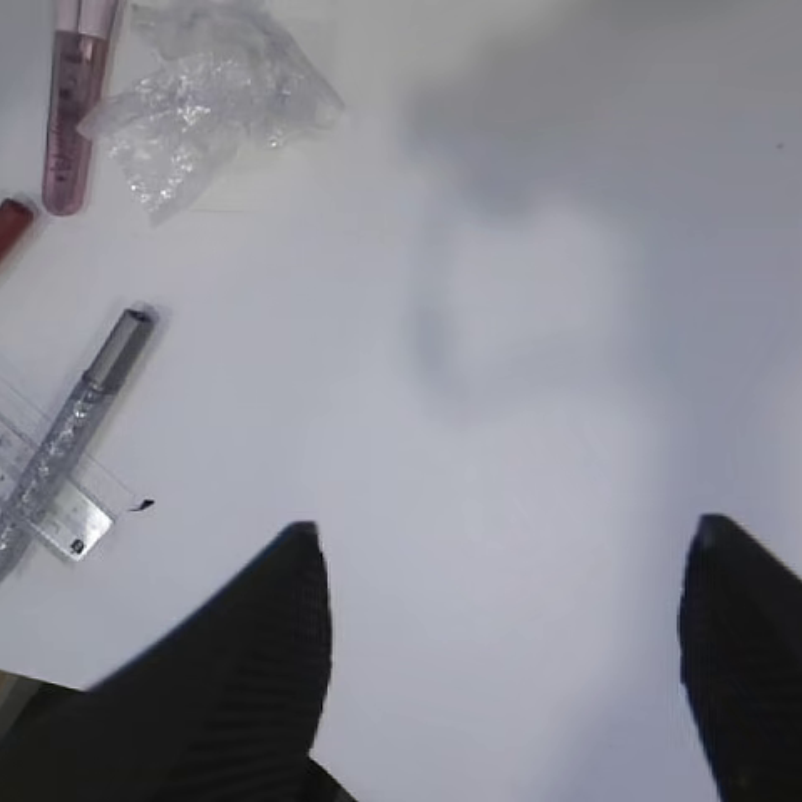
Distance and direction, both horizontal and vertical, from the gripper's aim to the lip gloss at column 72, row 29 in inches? Left by 6.2 in; up by 2.4 in
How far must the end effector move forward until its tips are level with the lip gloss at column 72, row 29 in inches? 9.5 in
